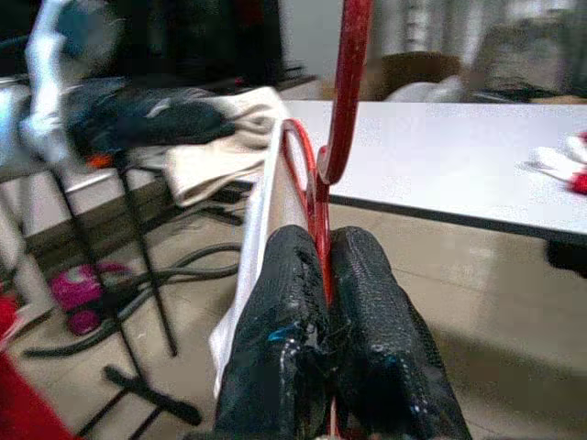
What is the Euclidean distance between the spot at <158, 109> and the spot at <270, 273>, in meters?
0.179 m
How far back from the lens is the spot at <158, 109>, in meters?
0.216 m
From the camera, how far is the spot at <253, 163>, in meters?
0.684 m
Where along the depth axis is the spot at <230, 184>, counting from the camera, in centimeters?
66.6 cm
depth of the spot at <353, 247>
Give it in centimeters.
8.2 cm
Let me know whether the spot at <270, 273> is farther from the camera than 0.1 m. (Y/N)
N
